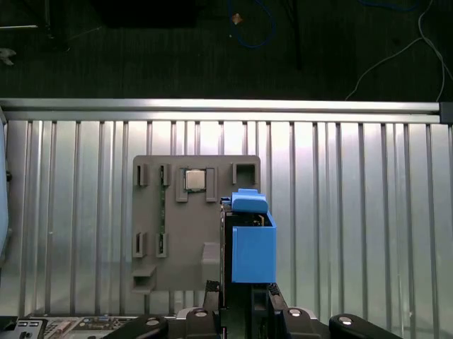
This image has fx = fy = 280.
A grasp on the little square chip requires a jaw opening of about 3.0 centimetres.
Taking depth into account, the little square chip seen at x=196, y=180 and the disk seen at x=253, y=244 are 32.3 centimetres apart.
